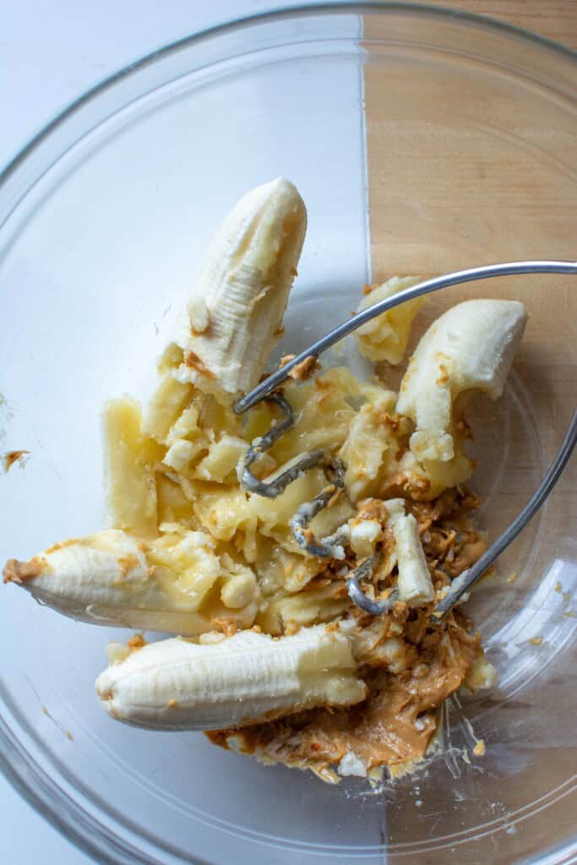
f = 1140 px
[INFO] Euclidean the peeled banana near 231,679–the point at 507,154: 22.5 cm.
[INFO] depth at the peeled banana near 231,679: 37.3 cm.
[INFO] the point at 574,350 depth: 44.4 cm.
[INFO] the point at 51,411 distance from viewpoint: 43.3 cm.
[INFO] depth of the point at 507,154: 44.0 cm.
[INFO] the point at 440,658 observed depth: 40.9 cm.
